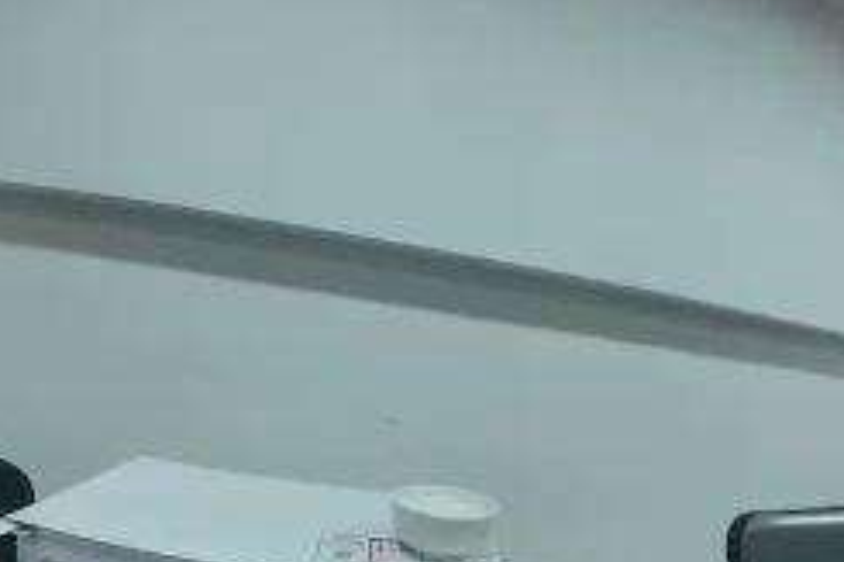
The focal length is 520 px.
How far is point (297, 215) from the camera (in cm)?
138.2
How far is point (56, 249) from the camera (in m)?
1.330
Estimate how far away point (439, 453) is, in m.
1.541
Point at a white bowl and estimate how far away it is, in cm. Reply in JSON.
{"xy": [435, 522], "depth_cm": 42.9}
